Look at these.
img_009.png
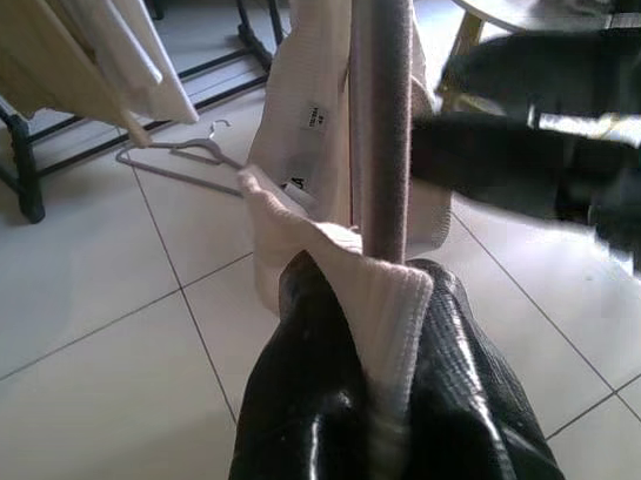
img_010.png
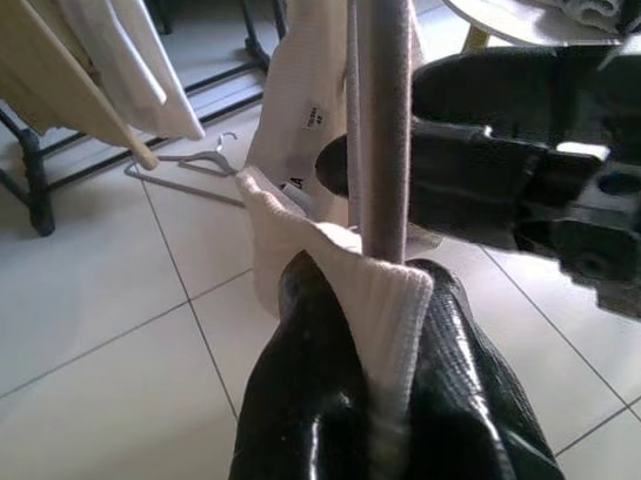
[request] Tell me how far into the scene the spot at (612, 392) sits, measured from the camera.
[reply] About 0.790 m.
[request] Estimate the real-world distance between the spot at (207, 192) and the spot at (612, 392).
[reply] I'd say 0.872 m.
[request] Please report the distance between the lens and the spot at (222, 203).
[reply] 1.066 m.
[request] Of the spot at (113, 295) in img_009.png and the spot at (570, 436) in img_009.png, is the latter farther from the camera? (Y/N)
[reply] N
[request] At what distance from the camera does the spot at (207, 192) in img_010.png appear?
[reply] Approximately 1.087 m.
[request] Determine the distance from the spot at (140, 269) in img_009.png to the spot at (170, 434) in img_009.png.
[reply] About 0.328 m, straight-line.
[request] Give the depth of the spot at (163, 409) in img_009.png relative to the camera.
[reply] About 0.829 m.
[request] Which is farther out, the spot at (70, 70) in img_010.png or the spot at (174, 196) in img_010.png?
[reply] That's the spot at (174, 196) in img_010.png.
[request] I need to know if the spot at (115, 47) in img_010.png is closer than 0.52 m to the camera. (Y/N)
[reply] N
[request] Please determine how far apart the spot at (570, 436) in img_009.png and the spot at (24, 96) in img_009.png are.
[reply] That's roughly 1.191 m.
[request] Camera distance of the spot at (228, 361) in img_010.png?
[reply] 0.867 m, roughly.
